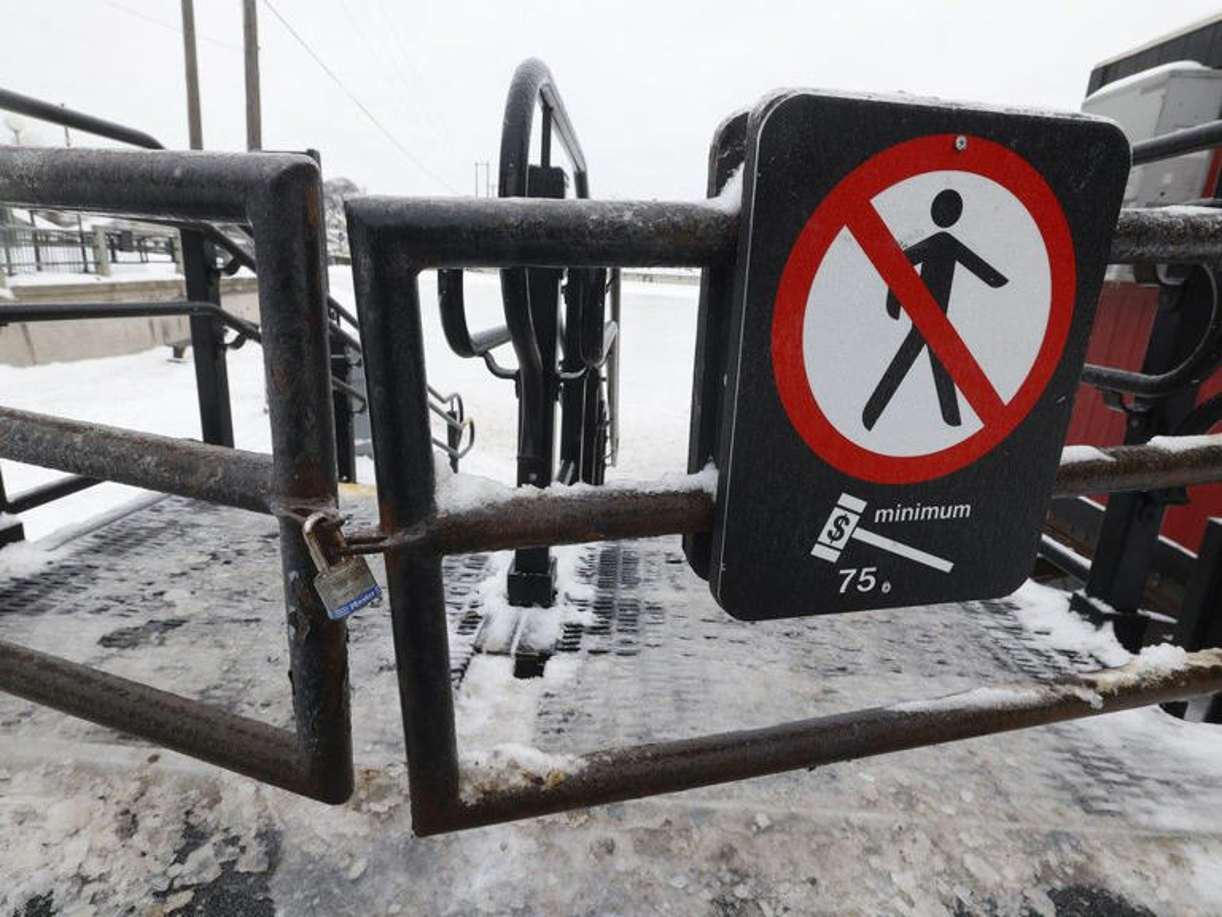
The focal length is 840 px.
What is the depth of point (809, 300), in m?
0.606
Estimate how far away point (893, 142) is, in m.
0.592
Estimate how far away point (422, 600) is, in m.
0.643
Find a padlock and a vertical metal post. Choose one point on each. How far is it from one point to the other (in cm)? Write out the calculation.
Padlock: pixel (341, 575), depth ≈ 60.1 cm
Vertical metal post: pixel (301, 457), depth ≈ 60.9 cm
Offset in the image plane ≈ 9.0 cm
Depth offset = 60.9 − 60.1 = 0.8 cm
Total distance = √(offset in the image plane² + depth offset²) = √(9.0² + 0.8²) = 9.0 cm
